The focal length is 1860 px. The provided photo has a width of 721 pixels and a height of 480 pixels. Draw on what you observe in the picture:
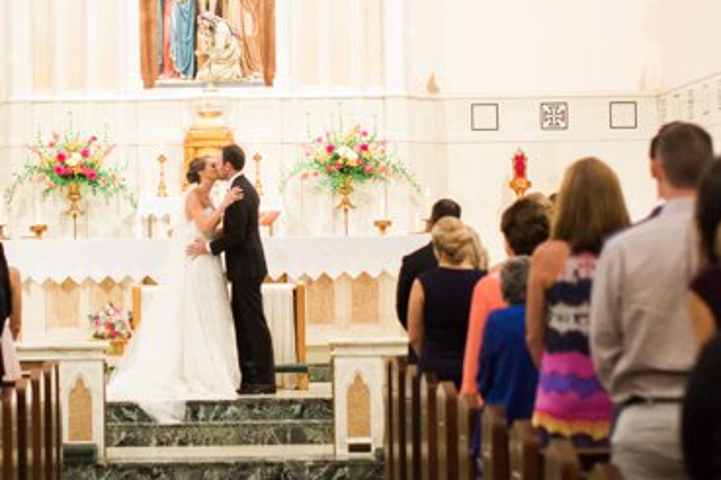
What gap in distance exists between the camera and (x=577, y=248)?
20.0 ft

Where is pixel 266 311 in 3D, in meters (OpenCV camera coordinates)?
(-0.76, 0.58, 15.15)

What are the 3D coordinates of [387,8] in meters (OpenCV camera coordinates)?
(0.28, -2.43, 19.74)

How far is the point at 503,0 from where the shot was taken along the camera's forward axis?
2036 centimetres

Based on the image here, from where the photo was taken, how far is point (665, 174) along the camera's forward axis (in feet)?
17.8

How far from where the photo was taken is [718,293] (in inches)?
186

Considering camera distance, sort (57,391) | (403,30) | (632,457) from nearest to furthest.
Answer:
(632,457) < (57,391) < (403,30)

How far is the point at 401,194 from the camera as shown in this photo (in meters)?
19.5

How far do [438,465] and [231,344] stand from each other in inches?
195

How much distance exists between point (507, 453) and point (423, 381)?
259 cm

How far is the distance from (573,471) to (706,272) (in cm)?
89

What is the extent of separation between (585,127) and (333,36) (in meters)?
2.92

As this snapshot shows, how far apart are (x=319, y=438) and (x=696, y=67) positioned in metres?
8.02

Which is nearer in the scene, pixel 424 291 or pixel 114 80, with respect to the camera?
pixel 424 291

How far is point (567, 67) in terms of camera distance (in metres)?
20.4

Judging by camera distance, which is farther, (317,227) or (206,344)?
(317,227)

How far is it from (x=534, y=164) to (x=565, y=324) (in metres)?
14.2

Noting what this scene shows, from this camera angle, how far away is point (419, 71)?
20169 mm

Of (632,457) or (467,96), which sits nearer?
(632,457)

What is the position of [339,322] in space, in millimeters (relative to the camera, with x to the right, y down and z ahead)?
(-208, 800, 17972)

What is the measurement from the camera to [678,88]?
19.8m

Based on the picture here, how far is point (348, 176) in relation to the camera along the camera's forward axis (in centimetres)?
1884

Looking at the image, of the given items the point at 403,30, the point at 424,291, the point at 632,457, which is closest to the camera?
the point at 632,457
